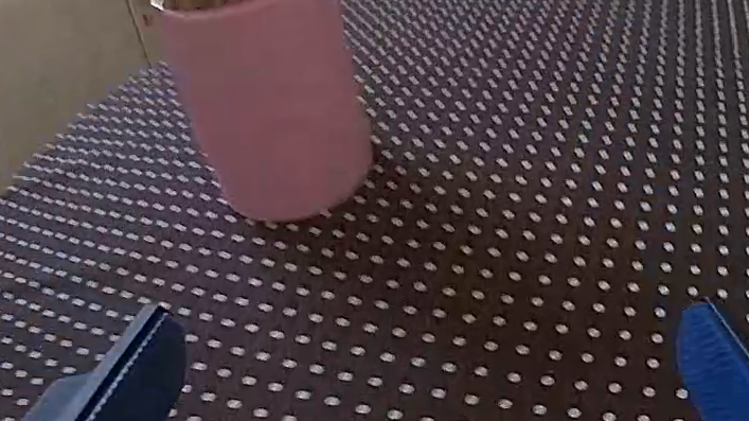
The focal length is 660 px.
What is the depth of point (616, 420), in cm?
20.3
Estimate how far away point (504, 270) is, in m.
0.268
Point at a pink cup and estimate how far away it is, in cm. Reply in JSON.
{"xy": [266, 77], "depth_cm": 27.0}
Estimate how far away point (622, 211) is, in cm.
28.6
